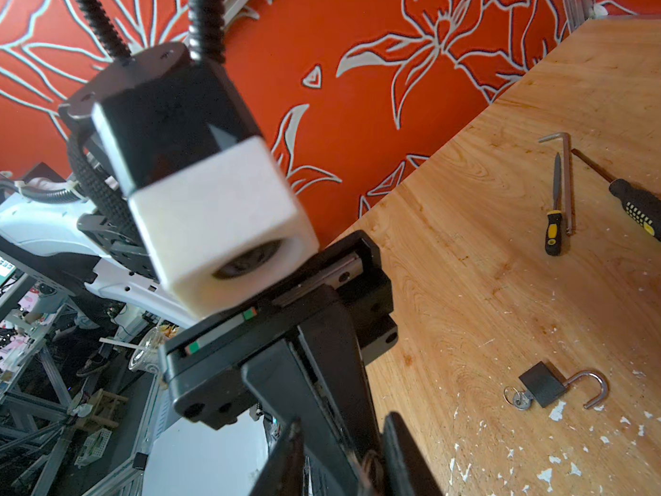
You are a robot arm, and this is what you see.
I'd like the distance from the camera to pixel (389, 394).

42.1 cm

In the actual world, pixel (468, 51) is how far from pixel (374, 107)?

21.3 cm

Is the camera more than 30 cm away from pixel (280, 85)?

yes

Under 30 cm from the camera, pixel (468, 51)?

no

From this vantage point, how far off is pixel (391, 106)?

65.5 cm

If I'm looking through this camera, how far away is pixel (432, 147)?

71.6 cm

